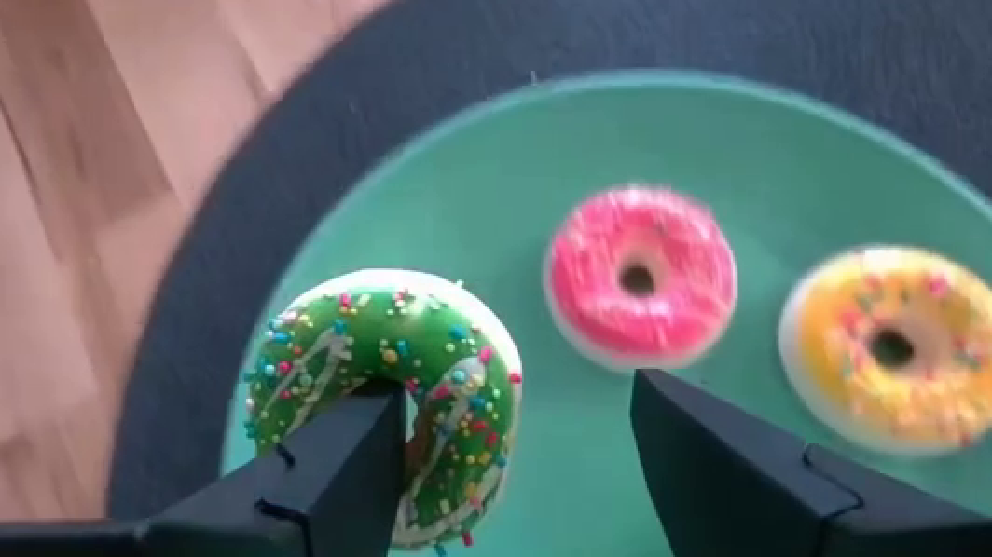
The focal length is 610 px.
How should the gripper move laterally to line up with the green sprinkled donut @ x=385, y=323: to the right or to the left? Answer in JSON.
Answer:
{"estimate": "left"}
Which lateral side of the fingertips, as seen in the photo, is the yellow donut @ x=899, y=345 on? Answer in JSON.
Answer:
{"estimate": "right"}
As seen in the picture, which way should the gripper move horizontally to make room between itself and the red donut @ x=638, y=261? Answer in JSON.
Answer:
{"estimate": "left"}
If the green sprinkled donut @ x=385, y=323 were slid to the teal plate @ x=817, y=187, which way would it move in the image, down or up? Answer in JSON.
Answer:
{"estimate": "up"}
